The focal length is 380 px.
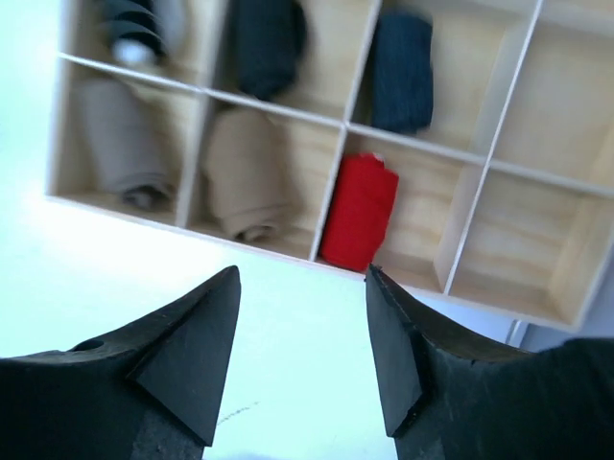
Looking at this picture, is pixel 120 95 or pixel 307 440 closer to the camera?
pixel 120 95

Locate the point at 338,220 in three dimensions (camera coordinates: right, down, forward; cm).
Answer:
(1.8, -0.6, 29.1)

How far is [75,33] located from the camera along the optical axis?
27.9 centimetres

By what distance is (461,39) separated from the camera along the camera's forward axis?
0.979 ft

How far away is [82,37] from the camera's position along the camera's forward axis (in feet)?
0.932

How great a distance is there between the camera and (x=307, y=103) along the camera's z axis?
1.036 ft

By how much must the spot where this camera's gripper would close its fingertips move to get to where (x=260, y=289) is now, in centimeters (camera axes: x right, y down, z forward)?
(-4.6, 4.0, 20.8)

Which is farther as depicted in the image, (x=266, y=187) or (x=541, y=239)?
(x=541, y=239)

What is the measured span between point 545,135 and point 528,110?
26 millimetres

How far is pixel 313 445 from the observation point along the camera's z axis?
1.280 feet

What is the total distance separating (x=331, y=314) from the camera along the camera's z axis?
1.175 ft

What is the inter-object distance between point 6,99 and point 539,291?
509 millimetres

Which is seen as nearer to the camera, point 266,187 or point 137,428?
point 137,428

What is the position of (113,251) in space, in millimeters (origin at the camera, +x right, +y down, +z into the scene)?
(-192, 22, 357)

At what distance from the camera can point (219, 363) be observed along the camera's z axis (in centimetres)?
11.9

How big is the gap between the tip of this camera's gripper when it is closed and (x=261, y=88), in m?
0.175

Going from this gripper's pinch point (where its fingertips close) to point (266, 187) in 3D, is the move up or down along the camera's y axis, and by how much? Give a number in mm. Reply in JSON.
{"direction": "up", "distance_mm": 50}

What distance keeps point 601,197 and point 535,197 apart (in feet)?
0.149

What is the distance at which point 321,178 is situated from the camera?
0.329m

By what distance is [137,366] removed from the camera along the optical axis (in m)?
0.066

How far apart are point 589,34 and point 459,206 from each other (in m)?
0.151

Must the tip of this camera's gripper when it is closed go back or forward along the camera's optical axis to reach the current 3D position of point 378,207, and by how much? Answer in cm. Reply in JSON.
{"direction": "forward", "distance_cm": 14.1}

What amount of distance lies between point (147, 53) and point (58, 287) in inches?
9.63

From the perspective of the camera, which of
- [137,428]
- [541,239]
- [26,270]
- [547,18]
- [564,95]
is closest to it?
[137,428]

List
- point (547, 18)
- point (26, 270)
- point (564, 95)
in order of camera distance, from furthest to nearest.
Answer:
point (26, 270), point (564, 95), point (547, 18)

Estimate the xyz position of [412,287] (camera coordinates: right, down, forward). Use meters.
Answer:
(0.077, 0.047, 0.297)

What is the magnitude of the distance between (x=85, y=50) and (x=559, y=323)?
42.6 cm
